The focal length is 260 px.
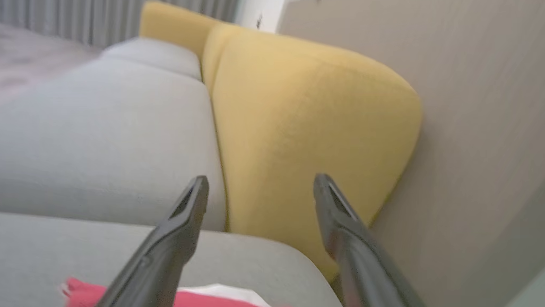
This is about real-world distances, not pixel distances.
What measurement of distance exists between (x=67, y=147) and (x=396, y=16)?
2.659 ft

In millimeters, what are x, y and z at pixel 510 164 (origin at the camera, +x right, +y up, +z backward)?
(362, -17, -404)

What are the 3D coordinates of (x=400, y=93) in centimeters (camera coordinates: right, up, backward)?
(22.6, 10.5, -47.4)

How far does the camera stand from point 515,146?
0.403 meters

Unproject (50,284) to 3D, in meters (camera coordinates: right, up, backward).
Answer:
(-0.219, -0.130, -0.235)

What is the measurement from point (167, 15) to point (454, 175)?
2548 millimetres

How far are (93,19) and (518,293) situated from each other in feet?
12.457

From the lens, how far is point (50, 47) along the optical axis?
230.0cm

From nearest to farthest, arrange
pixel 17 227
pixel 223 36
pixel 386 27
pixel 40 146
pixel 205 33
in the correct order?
1. pixel 17 227
2. pixel 40 146
3. pixel 386 27
4. pixel 223 36
5. pixel 205 33

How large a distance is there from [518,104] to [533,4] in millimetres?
158

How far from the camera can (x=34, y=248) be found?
0.871 feet

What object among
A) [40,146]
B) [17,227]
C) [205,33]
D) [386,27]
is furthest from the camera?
[205,33]

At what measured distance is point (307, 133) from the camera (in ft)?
1.448

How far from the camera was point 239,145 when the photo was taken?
613mm

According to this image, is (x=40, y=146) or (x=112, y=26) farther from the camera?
(x=112, y=26)

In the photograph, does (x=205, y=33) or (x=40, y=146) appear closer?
(x=40, y=146)

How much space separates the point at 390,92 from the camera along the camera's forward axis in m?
0.464

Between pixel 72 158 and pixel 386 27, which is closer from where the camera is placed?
pixel 72 158

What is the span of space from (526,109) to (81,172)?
2.386 ft

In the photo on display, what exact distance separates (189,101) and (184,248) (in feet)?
3.148

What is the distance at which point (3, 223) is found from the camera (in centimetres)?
28.3

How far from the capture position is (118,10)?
2.834 m

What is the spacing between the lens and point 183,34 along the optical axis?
2.360 m
